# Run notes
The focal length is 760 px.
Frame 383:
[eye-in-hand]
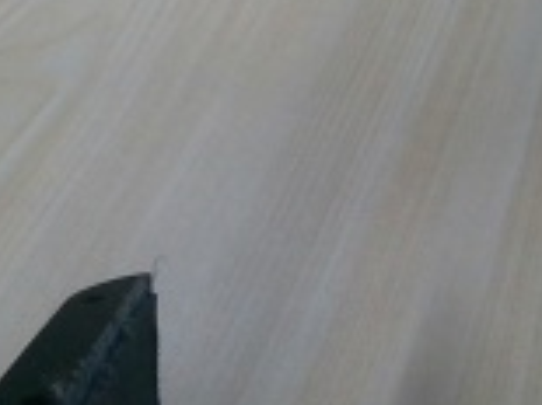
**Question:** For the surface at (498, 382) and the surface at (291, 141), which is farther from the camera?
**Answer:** surface at (291, 141)

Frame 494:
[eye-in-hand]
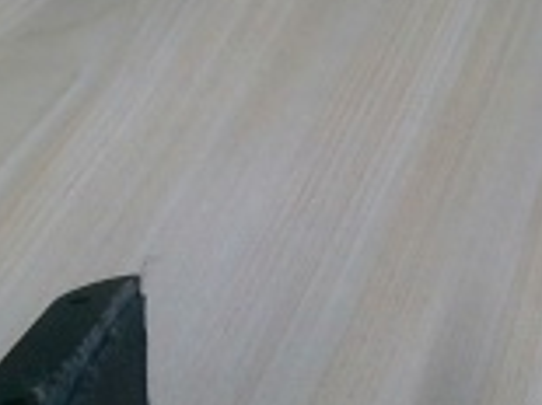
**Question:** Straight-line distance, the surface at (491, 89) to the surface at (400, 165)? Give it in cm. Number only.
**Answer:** 3.8

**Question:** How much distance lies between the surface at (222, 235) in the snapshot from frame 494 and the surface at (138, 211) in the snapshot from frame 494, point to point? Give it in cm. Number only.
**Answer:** 2.2

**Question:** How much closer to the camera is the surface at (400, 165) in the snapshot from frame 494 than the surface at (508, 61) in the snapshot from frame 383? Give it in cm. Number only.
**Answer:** 2.8

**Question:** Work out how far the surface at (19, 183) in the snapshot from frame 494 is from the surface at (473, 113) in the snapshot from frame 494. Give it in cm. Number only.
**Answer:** 11.6

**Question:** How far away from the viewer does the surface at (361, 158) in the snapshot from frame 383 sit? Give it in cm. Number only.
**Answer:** 19.5

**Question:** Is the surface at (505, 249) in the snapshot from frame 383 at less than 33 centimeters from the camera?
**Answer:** yes

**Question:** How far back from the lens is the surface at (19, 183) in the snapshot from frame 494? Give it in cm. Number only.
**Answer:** 18.9

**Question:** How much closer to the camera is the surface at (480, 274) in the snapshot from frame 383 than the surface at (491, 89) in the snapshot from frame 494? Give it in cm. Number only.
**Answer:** 3.3

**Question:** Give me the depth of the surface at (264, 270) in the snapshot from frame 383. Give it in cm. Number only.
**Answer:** 17.4

